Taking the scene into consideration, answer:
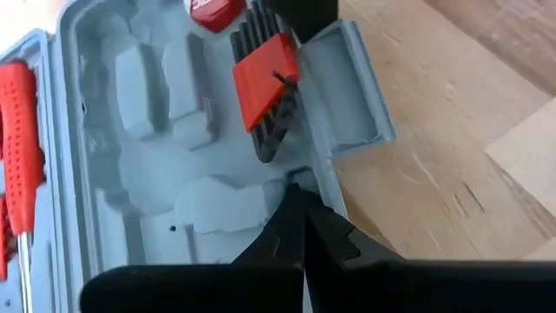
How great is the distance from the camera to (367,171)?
0.100 meters

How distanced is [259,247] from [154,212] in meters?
0.095

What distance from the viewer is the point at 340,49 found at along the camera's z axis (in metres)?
0.101

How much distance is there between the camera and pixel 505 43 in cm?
8.8

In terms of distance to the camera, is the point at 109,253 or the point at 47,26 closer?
the point at 109,253

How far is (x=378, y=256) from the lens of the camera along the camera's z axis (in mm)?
61

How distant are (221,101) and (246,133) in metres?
0.021

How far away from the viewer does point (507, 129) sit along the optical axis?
0.086 meters

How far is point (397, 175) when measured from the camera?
96 millimetres

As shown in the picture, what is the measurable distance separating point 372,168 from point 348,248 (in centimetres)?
4.3

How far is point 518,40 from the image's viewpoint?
8.7cm

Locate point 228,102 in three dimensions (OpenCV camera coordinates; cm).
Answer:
(-2.2, -2.5, 12.7)

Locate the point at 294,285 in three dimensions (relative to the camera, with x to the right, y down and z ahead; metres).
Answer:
(0.002, 0.016, 0.035)

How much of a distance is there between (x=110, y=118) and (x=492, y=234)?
18.0cm

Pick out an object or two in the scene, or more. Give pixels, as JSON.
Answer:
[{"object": "red hex-key holder", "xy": [266, 80]}]

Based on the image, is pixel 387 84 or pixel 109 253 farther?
pixel 109 253

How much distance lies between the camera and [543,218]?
8.1 cm

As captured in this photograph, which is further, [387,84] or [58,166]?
[58,166]
